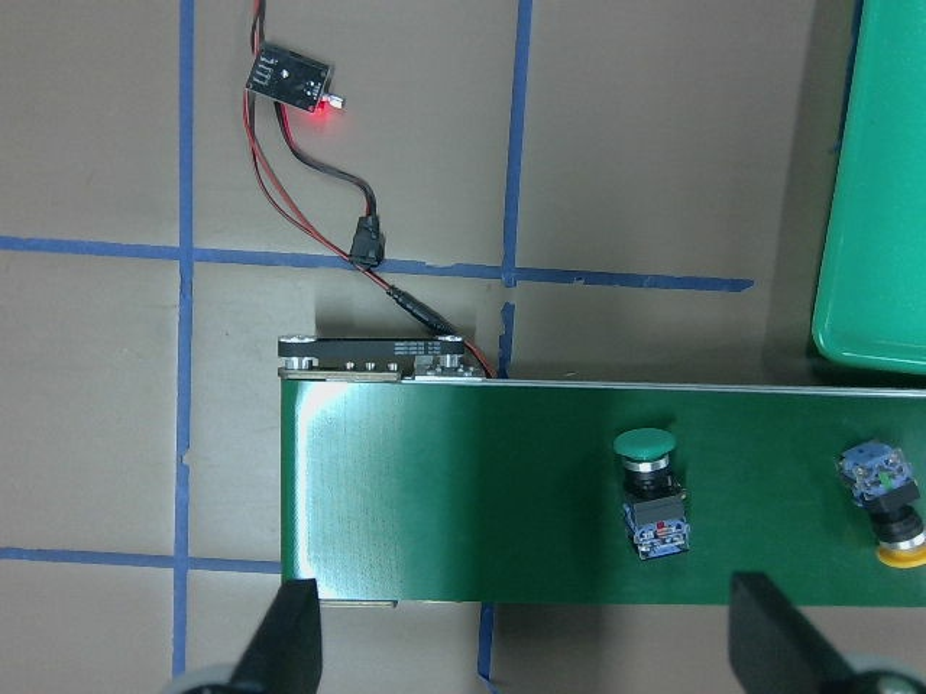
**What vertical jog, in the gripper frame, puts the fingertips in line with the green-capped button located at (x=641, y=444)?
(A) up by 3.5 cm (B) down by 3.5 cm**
(B) down by 3.5 cm

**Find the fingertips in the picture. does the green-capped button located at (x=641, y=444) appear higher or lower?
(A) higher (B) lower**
(A) higher

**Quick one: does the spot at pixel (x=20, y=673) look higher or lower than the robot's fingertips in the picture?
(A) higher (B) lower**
(B) lower

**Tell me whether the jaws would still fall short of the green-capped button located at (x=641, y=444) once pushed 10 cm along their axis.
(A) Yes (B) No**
(A) Yes

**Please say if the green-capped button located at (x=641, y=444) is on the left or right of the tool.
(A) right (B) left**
(A) right

